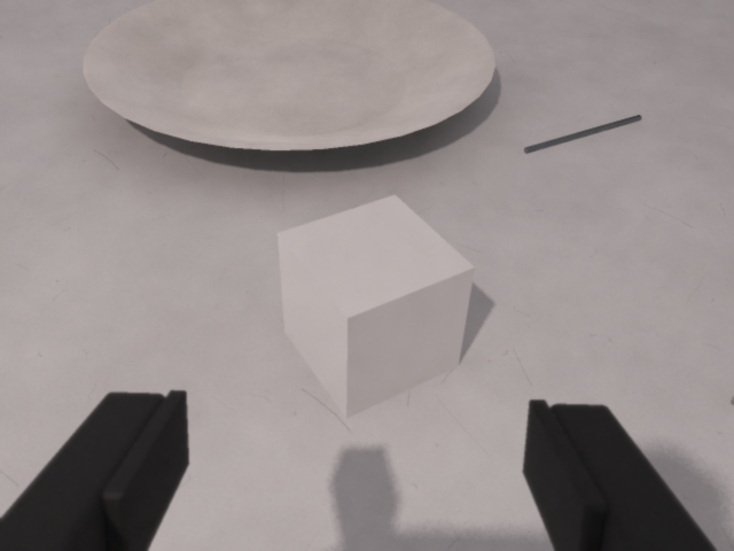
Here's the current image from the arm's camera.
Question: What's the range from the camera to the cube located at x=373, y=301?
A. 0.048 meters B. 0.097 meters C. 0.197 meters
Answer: C. 0.197 meters

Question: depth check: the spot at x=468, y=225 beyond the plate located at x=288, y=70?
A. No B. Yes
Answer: A. No

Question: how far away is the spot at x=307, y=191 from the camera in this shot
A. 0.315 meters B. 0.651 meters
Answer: A. 0.315 meters

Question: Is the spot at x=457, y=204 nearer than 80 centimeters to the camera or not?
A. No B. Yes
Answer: B. Yes

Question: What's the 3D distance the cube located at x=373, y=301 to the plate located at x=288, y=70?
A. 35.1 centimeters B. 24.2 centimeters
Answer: B. 24.2 centimeters

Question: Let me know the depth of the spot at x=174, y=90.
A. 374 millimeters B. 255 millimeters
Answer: A. 374 millimeters

